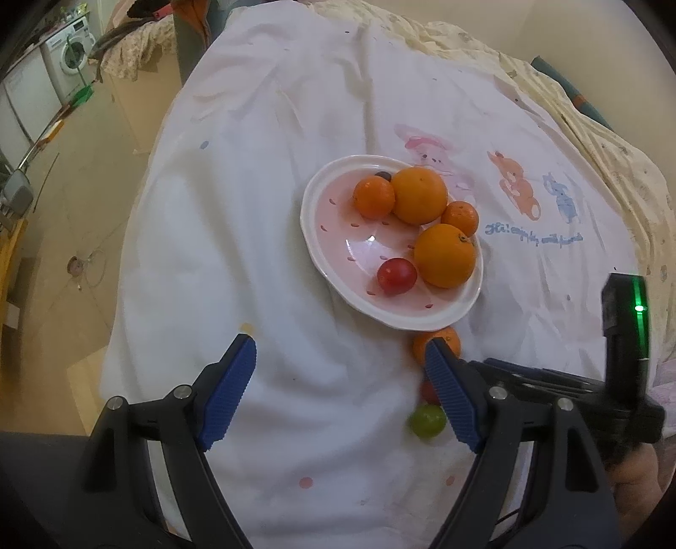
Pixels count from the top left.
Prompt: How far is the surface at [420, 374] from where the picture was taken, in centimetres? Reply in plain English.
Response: From where the picture was taken, the surface at [420, 374] is about 20.8 centimetres away.

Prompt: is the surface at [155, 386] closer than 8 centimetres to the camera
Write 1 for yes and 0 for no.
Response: 0

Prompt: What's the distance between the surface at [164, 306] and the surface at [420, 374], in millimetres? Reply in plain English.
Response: The surface at [164, 306] and the surface at [420, 374] are 219 millimetres apart.

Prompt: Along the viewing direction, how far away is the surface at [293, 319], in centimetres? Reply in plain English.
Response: The distance between the lens and the surface at [293, 319] is 19.2 centimetres.

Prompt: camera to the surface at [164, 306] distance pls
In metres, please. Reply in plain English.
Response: Measured from the camera, the surface at [164, 306] is 0.166 metres away.

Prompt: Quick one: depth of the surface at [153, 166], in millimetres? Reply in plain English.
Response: Along the camera's viewing axis, the surface at [153, 166] is 231 millimetres out.

